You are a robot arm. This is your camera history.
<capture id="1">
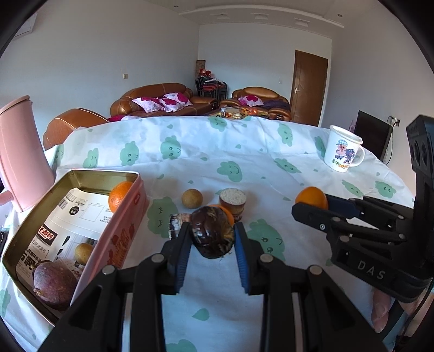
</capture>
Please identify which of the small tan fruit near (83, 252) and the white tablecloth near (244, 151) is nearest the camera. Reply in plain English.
The small tan fruit is closer to the camera.
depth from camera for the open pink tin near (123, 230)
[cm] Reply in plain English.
About 15.1 cm.
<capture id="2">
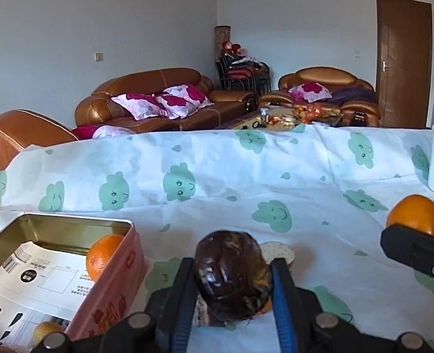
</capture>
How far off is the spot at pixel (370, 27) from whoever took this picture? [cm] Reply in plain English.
It's about 341.4 cm away.
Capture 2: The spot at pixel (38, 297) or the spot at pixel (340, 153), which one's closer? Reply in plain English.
Looks like the spot at pixel (38, 297).
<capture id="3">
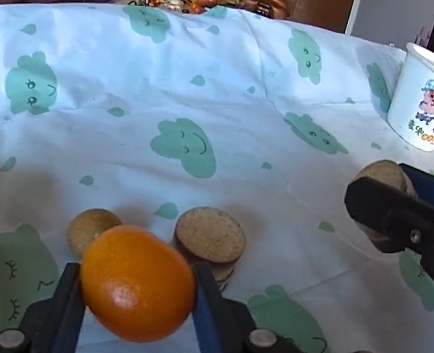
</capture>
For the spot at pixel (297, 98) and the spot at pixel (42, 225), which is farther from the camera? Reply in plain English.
Looks like the spot at pixel (297, 98).
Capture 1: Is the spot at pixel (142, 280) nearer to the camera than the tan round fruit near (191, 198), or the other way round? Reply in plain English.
The nearer one is the spot at pixel (142, 280).
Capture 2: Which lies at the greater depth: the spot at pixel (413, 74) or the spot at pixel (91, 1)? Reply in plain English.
The spot at pixel (413, 74) sits farther back.
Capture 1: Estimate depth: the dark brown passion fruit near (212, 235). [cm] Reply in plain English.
Roughly 10.1 cm.
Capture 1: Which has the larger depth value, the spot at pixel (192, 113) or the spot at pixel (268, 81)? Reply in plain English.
Probably the spot at pixel (268, 81).
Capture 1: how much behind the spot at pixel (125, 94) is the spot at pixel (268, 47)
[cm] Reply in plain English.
The gap is 74.9 cm.
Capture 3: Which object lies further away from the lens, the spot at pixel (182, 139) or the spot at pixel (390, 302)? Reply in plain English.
My answer is the spot at pixel (182, 139).
